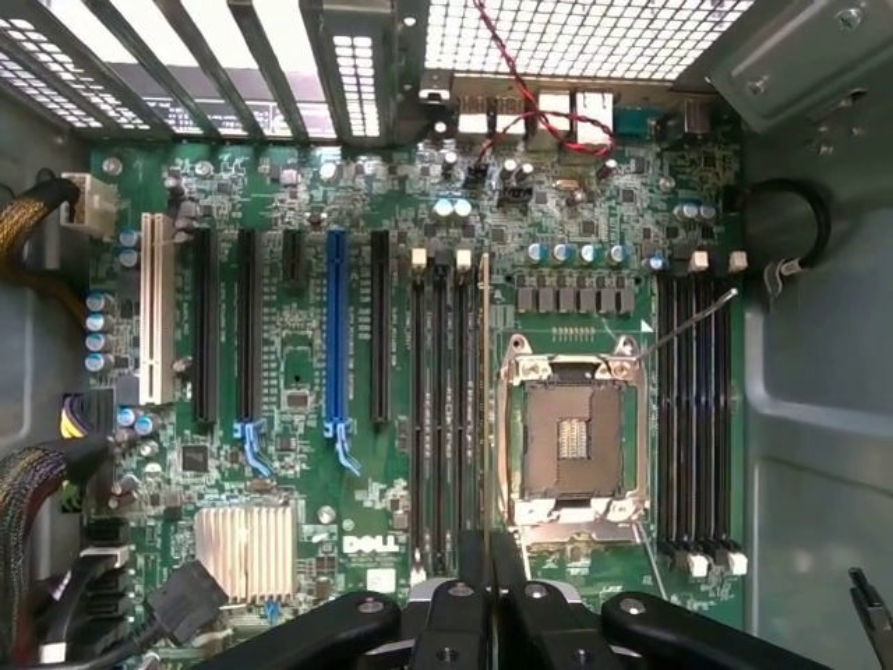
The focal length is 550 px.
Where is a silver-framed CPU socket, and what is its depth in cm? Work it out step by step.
Pixel: (572, 440)
Edges: (571, 355), (574, 535)
Size in the image = sqrt((574 - 571)^2 + (535 - 355)^2) = 180 px
Real size: about 8.8 cm
Depth = focal length * real size / size in the image = 550 * 8.8 / 180 = 26.9 cm
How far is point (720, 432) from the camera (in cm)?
27.8
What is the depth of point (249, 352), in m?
0.255
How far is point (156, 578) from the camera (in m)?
0.257
